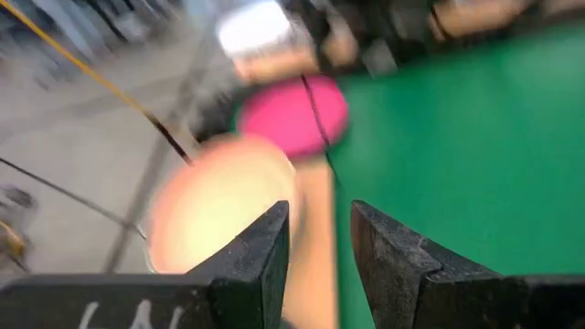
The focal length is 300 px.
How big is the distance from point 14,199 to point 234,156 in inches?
107.75

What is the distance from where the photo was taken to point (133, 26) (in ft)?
11.58

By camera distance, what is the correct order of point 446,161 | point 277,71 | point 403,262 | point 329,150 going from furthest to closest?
point 277,71 → point 329,150 → point 446,161 → point 403,262

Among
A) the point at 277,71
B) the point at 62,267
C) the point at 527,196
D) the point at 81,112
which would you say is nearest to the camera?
the point at 527,196

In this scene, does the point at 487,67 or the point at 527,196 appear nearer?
the point at 527,196

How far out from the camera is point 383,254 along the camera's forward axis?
7.7cm

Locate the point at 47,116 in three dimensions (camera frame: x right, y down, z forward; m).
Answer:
(-2.521, -0.516, 2.973)

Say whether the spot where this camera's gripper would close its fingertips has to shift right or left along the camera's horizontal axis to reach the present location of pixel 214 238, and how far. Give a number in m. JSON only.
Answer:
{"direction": "left", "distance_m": 0.104}

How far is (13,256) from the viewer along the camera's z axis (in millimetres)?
1815

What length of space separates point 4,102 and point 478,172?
16.317 ft

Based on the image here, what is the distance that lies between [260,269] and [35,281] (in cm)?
3.6

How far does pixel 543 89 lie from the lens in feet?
1.41

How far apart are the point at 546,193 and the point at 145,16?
4297 millimetres

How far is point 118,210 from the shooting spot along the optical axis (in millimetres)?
1774

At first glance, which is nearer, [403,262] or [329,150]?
[403,262]

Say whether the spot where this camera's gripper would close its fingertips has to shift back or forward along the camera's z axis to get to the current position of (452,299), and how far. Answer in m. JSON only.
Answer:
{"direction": "back", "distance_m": 0.060}

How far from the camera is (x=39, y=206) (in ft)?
6.78

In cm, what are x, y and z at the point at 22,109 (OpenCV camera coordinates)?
(-304.9, -64.9, 327.2)

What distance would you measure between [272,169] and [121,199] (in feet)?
6.01

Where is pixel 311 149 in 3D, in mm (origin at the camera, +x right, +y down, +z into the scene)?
(26, -28, 473)

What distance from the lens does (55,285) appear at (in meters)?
0.03

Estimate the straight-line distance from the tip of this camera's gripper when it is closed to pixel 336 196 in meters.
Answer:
0.32

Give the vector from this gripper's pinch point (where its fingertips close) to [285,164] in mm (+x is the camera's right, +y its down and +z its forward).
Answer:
(-21, -22, 228)

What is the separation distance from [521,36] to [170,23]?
397.9 cm

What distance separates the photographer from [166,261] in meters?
0.33

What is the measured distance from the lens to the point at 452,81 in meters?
0.49

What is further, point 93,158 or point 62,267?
point 93,158
